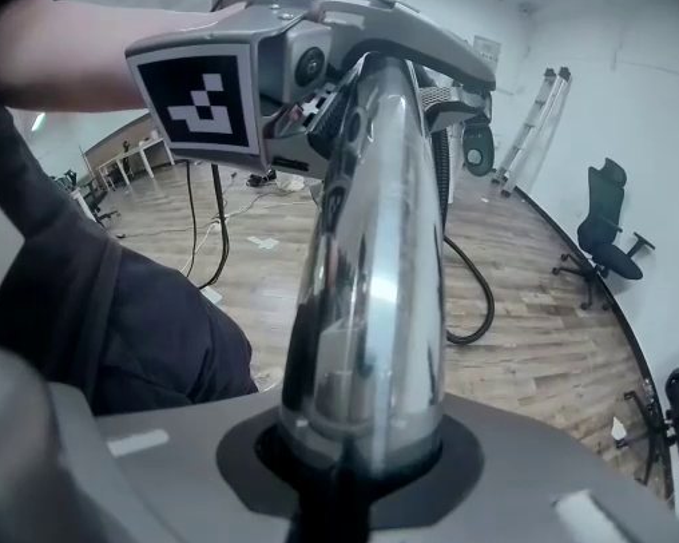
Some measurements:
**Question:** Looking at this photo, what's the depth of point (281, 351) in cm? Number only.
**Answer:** 90.9

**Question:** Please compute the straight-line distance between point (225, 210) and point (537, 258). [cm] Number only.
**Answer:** 300.8

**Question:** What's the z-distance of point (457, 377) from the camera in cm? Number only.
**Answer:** 76.5

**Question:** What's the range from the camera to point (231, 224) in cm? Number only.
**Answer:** 171.0

